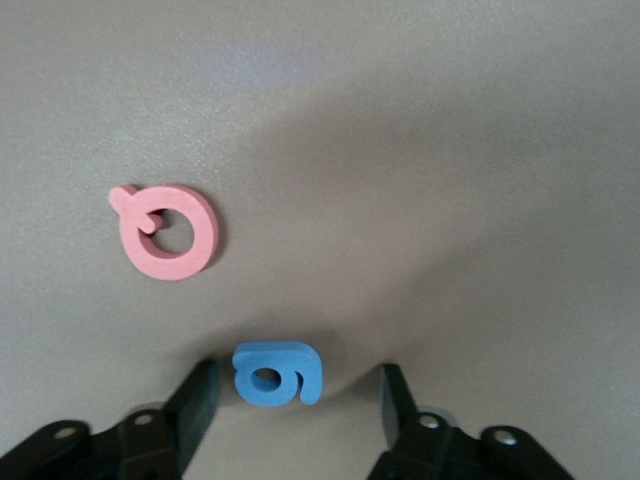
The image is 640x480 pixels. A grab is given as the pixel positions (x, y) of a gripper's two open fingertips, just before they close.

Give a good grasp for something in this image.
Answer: [[110, 247], [236, 212]]

